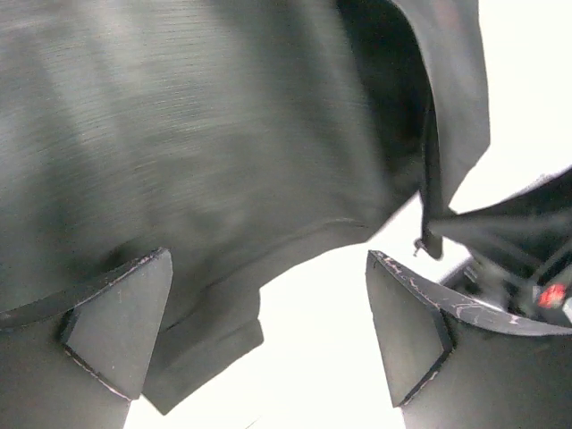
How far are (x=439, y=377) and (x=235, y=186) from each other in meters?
0.20

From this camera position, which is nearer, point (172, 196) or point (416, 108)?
point (172, 196)

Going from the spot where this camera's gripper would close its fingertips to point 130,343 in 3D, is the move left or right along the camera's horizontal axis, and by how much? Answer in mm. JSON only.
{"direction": "left", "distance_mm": 42}

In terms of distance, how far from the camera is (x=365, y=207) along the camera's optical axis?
33.3 cm

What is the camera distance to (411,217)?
0.40 m

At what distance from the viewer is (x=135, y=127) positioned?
8.08 inches

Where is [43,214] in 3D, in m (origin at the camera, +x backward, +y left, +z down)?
(-0.188, 0.127, -0.002)

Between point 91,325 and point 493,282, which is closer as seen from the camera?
point 91,325

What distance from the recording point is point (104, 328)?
9.4cm

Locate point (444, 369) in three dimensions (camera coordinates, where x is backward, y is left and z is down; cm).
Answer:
(-7.6, -3.6, 3.3)

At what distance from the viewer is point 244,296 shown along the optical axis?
28.4 cm

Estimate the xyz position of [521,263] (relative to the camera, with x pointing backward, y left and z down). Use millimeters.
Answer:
(-252, -176, 33)

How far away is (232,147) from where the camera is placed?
0.812ft

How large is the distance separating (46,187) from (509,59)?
0.53 meters

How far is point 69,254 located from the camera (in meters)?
0.20

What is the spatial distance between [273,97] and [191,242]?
119 mm

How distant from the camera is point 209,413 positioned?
29.7cm

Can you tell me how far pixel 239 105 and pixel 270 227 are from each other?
0.319ft

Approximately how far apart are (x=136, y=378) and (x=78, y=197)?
12.2 cm

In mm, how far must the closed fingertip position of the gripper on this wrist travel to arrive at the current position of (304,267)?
175

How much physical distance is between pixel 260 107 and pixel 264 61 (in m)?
0.03

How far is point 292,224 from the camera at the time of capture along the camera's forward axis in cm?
29.6

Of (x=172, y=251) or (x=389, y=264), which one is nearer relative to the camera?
(x=389, y=264)

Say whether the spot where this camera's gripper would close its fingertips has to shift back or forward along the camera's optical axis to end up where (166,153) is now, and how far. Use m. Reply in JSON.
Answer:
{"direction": "forward", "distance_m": 0.071}

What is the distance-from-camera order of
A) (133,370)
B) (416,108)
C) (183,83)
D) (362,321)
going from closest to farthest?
(133,370) → (183,83) → (416,108) → (362,321)

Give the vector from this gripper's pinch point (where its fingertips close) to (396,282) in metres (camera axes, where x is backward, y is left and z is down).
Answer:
(0.042, -0.041, 0.003)

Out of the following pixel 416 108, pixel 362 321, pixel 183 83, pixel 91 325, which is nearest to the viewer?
pixel 91 325
